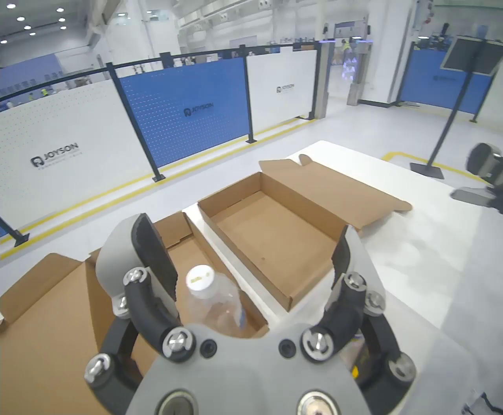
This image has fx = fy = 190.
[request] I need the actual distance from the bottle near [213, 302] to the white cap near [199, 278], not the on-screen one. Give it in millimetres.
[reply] Approximately 31 millimetres
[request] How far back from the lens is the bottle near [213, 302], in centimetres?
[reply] Approximately 19.9 centimetres
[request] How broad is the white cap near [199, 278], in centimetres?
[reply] Approximately 2.8 centimetres
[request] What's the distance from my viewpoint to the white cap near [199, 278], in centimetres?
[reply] Approximately 19.2 centimetres
